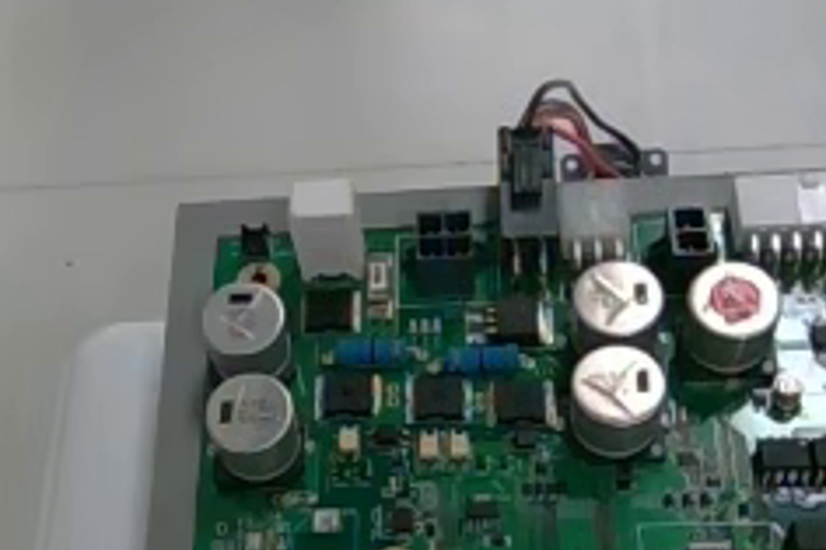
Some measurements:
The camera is 0.395 m above the table.
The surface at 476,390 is 0.145 m above the table.
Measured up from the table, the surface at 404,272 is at 0.146 m.
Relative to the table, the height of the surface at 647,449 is 0.147 m.
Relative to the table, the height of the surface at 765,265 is 0.149 m.
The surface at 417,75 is 0.000 m above the table.
